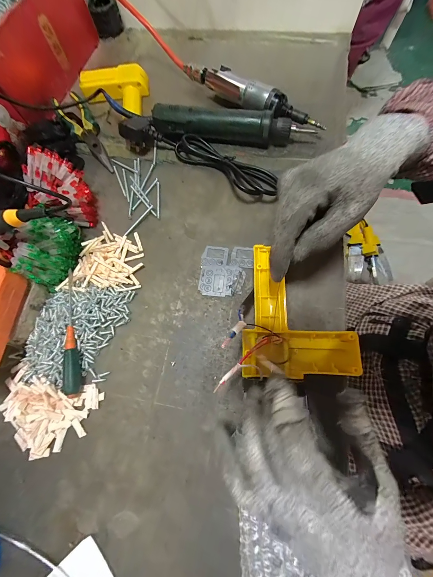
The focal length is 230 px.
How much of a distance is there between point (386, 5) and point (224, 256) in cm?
107.6

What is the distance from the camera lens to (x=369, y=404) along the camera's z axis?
330 mm

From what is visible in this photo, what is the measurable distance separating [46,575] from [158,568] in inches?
3.91

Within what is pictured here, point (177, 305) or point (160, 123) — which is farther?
point (160, 123)

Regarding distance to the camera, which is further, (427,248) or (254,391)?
(427,248)

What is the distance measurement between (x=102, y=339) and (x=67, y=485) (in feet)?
0.47

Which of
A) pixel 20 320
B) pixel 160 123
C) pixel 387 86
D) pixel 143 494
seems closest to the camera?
pixel 143 494

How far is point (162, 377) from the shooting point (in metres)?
0.26

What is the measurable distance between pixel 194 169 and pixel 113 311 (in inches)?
9.51

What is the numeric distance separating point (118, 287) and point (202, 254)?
0.380 ft

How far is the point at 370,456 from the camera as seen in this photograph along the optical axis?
15.9 cm

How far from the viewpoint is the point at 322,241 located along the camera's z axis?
0.20m

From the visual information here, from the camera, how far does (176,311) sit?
0.935 ft

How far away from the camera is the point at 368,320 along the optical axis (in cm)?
39.9

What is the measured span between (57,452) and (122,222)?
0.28 m

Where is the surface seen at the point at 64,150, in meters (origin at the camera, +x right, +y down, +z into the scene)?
(-0.246, -0.224, 0.374)

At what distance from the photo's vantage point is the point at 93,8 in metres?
0.47

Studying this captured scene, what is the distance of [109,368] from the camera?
0.865 ft

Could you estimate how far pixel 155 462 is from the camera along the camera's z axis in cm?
23.2

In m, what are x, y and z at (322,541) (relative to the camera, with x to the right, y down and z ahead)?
(0.061, 0.146, 0.134)

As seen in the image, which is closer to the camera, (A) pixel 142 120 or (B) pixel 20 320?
(B) pixel 20 320

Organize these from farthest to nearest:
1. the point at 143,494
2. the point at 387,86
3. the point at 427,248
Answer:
the point at 387,86
the point at 427,248
the point at 143,494

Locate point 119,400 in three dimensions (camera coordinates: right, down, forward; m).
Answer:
(-0.107, 0.123, 0.253)
